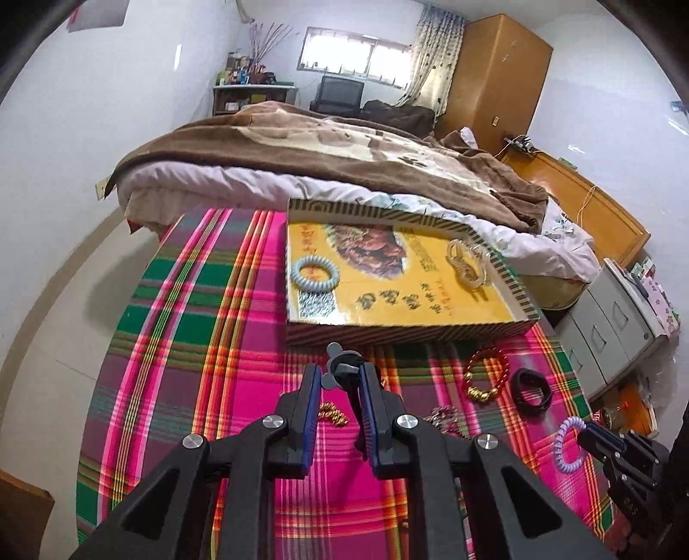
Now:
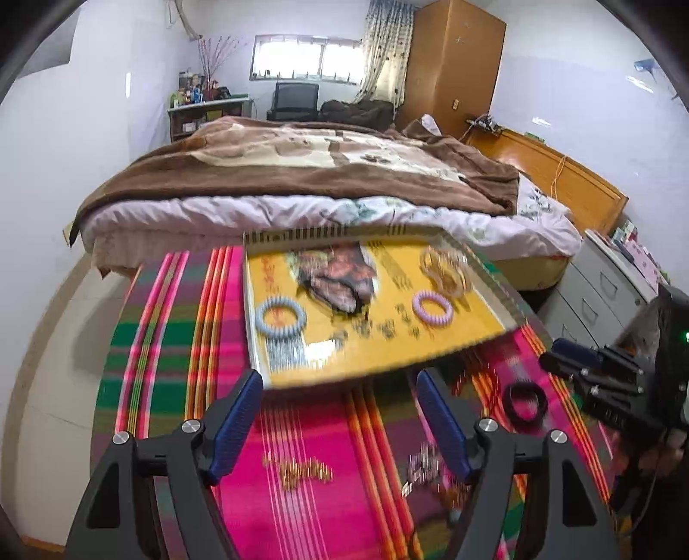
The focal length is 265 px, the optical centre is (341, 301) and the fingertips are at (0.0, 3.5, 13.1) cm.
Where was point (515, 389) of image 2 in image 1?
[523, 376]
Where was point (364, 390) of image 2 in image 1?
[385, 348]
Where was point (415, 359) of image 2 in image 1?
[434, 327]
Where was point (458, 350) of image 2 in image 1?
[473, 329]
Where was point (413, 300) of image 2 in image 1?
[437, 281]
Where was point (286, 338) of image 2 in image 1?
[318, 292]
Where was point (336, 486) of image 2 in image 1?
[347, 430]
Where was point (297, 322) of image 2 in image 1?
[330, 280]
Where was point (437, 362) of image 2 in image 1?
[453, 337]
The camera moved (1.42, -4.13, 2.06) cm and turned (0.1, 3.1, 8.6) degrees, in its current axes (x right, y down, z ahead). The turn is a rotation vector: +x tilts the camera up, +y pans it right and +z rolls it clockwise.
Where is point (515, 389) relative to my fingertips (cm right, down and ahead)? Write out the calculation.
Match in image 1: (523, 376)
Lens distortion: too large to triangulate
Depth by eye ~ 23.2 cm
Right of the camera ~ 18.9 cm
Down from the camera ~ 9.6 cm
From the fingertips = (right, down, depth) - fingertips = (18.9, 9.6, 23.2) - (0.0, 3.5, 13.1) = (18.9, 6.1, 10.1) cm
Would the fingertips close on that exact spot? no
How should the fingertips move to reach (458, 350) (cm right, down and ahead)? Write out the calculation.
Match in image 1: (473, 329)
Lens distortion: too large to triangulate
Depth by eye ~ 24.2 cm
Right of the camera ~ 11.6 cm
Down from the camera ~ 4.9 cm
From the fingertips = (right, down, depth) - fingertips = (11.6, 4.9, 24.2) - (0.0, 3.5, 13.1) = (11.6, 1.4, 11.1) cm
Would the fingertips close on that exact spot? no
